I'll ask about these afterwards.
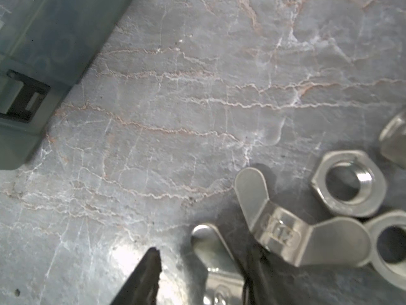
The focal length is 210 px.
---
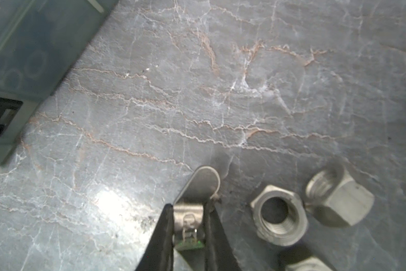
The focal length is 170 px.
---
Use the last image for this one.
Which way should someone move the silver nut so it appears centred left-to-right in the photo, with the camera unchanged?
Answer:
left
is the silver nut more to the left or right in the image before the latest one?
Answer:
right
